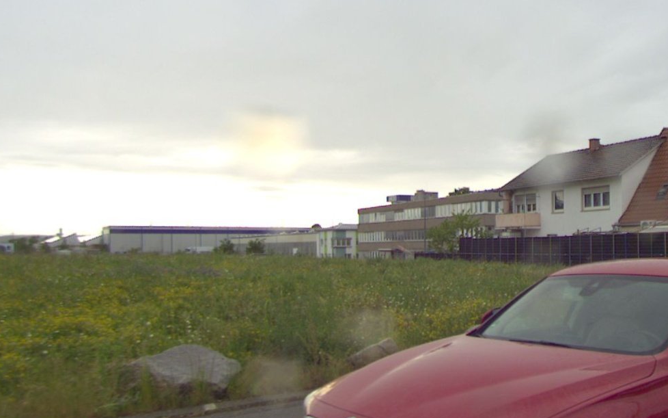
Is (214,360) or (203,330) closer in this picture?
(214,360)

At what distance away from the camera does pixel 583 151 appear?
153ft

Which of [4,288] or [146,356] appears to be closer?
[146,356]

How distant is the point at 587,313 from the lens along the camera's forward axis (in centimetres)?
496

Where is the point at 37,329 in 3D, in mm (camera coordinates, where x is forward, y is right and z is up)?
(8775, -3540, -1423)

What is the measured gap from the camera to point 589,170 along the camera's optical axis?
4144 centimetres

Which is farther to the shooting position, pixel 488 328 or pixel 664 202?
pixel 664 202

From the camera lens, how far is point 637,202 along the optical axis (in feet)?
124

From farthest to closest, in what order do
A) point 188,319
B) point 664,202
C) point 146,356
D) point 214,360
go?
point 664,202 → point 188,319 → point 214,360 → point 146,356

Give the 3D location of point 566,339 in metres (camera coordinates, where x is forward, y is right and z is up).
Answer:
(4.87, 1.75, -0.94)

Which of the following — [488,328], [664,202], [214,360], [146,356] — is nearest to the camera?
[488,328]

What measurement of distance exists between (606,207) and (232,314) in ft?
113

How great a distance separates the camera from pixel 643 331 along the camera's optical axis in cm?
453

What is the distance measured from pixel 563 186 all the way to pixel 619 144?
4.80m

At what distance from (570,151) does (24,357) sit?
152 ft

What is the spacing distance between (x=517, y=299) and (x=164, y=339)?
4.34 m

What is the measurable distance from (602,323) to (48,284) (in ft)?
45.4

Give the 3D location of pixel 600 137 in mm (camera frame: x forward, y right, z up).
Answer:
(45694, 18700, 4819)

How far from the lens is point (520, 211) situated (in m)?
45.3

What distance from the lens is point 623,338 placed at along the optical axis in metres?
4.59

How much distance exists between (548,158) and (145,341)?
4661 centimetres

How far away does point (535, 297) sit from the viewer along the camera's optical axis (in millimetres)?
4566

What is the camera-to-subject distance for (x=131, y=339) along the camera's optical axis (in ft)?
23.4
